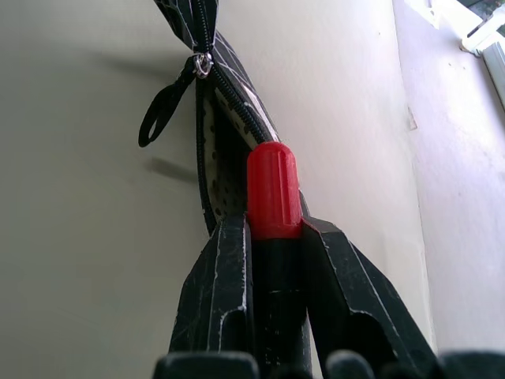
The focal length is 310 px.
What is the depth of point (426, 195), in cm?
31.8
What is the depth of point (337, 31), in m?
0.358
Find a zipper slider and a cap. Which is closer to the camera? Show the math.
Zipper slider: at (203, 65), depth ≈ 12.5 cm
Cap: at (274, 189), depth ≈ 9.3 cm
Compare the depths: 9.3 < 12.5
Closer to the camera: cap
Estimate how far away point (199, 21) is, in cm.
12.6
